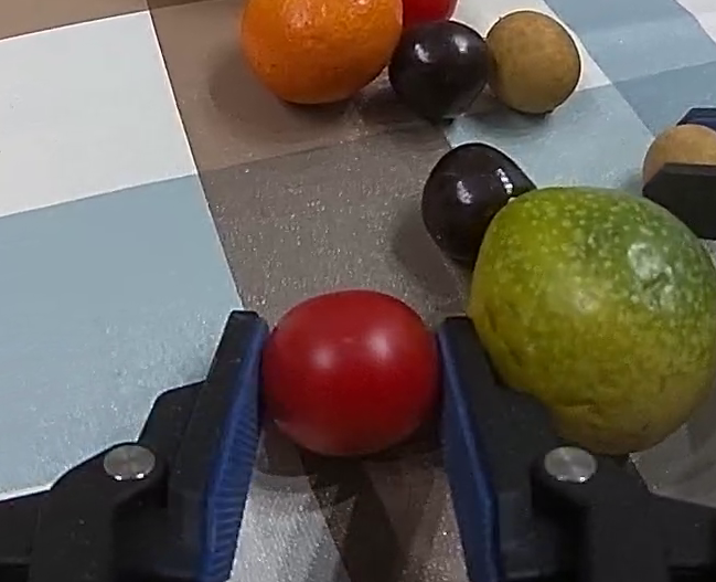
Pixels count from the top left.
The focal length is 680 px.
How much farther off is the spot at pixel (239, 296) than the big speckled green fruit @ (596, 317)? Give it in inches.
about 1.7 inches

Quick check: how far is the big speckled green fruit @ (596, 317) from the round red tomato @ (350, 372)? Give it in inches.
about 1.6 inches

Could you work out the distance between the spot at pixel (547, 122) and the spot at pixel (239, 296)? Give it in inches.
about 4.0 inches

What's the z-distance of the round red tomato @ (350, 372) from the camera? Give it in inches.
about 4.3 inches

Estimate depth: the spot at pixel (547, 122). Give it in inches.
about 7.4 inches

Let me check the distance from the spot at pixel (502, 450) to the spot at pixel (419, 122). Give it in inches.
about 4.5 inches

From the camera's viewpoint, is the spot at pixel (287, 118) closer in than the spot at pixel (644, 421)? Reply YES or NO.
NO

